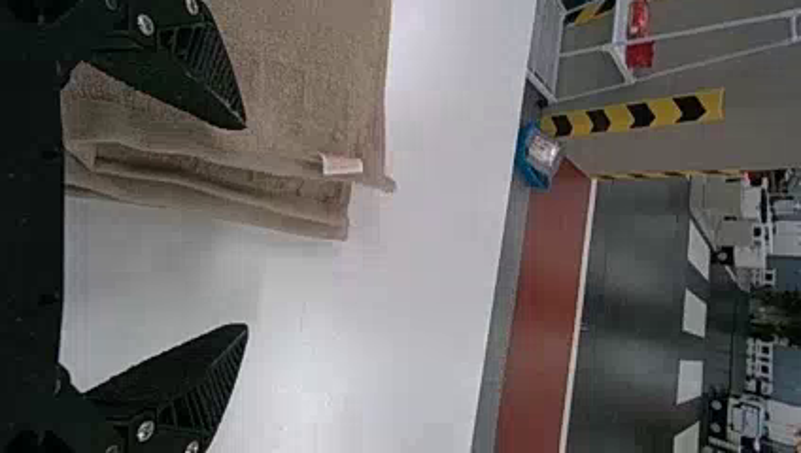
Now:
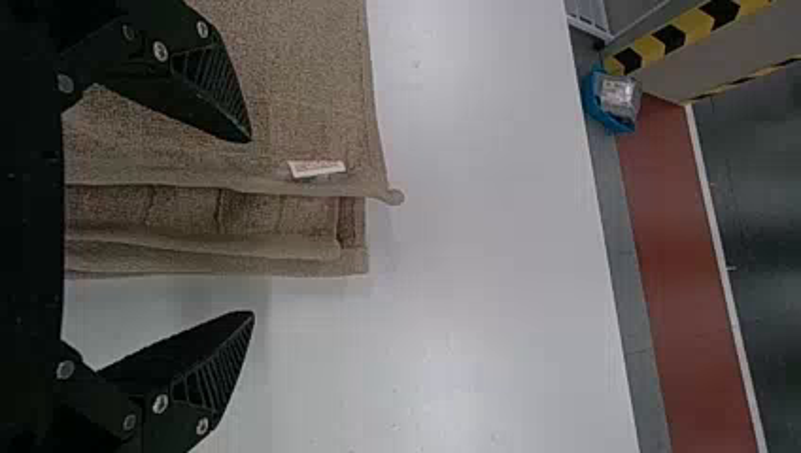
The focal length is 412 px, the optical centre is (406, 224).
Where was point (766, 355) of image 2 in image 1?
[585, 405]
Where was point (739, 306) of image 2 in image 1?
[579, 361]
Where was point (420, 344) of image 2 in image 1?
[304, 377]
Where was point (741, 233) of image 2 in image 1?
[600, 298]
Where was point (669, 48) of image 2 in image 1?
[595, 128]
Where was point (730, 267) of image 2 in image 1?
[583, 324]
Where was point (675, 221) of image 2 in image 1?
[554, 276]
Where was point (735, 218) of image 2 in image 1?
[599, 284]
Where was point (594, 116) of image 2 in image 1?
[520, 165]
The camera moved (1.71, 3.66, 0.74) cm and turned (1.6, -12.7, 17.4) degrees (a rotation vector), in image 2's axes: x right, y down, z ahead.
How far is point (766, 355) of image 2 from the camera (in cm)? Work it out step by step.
Same point in image 1: (585, 405)
Lens distortion: small
Corrected for the turn = (585, 405) rotated by (-1.6, 12.7, -17.4) degrees = (769, 360)
Parallax in y = 360 - 355 = 5 px, too small to triangulate
Depth by eye ≈ 251.6 cm
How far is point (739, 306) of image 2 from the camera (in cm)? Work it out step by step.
Same point in image 1: (579, 361)
Lens distortion: small
Corrected for the turn = (579, 361) rotated by (-1.6, 12.7, -17.4) degrees = (743, 312)
Parallax in y = 312 - 306 = 6 px, too small to triangulate
Depth by eye ≈ 245.5 cm
